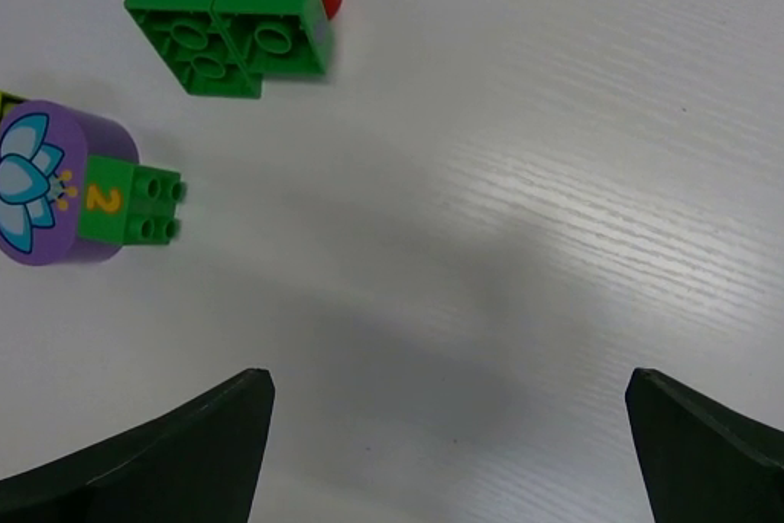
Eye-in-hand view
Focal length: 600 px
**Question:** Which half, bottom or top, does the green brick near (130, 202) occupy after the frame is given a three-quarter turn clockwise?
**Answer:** bottom

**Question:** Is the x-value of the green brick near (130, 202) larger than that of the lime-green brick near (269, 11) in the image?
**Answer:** no

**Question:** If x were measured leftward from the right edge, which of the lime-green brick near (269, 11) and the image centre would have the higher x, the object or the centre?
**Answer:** the object

